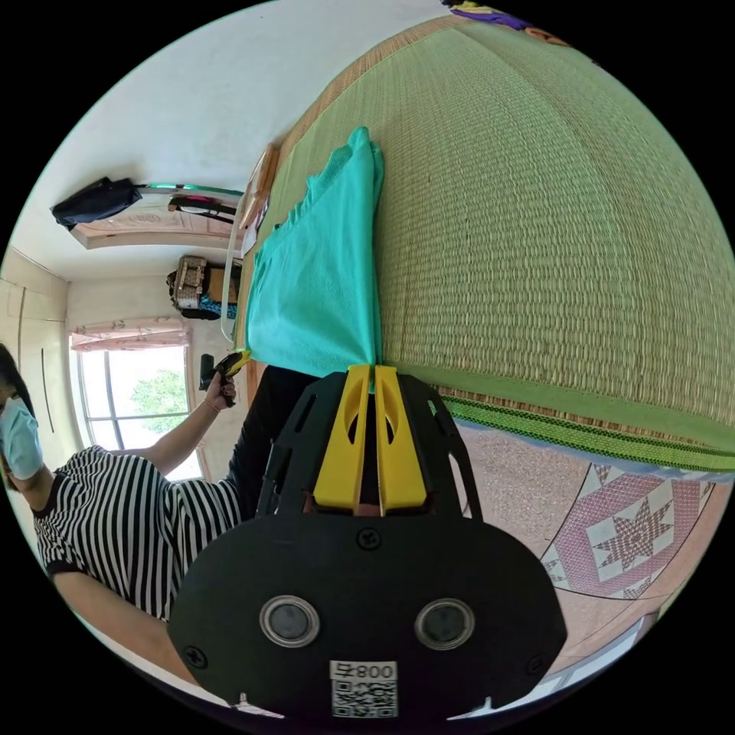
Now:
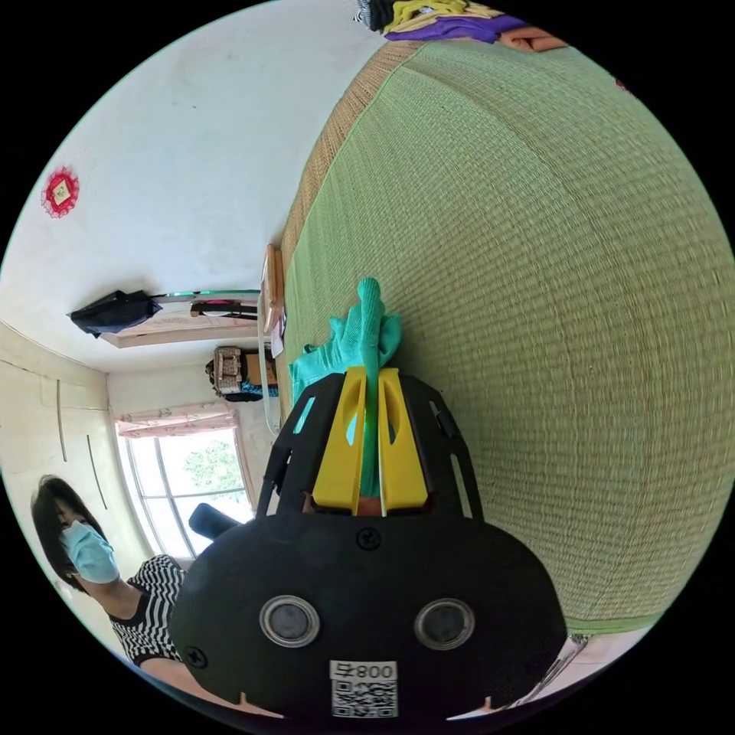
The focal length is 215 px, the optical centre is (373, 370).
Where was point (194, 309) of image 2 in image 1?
[173, 203]
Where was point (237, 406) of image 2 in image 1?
[192, 323]
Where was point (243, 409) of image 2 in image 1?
[197, 328]
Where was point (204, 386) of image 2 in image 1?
[162, 298]
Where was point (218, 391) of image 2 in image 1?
[176, 303]
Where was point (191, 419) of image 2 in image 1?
[143, 333]
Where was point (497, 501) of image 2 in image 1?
[477, 245]
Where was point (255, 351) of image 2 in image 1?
[221, 265]
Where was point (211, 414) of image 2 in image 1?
[165, 329]
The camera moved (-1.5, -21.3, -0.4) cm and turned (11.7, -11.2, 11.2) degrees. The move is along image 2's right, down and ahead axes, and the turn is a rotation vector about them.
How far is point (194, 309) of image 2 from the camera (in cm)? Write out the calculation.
Same point in image 1: (173, 203)
Lens distortion: too large to triangulate
Estimated depth ≈ 122.8 cm
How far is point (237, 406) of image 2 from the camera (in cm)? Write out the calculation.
Same point in image 1: (192, 323)
Lens distortion: too large to triangulate
Estimated depth ≈ 290.8 cm
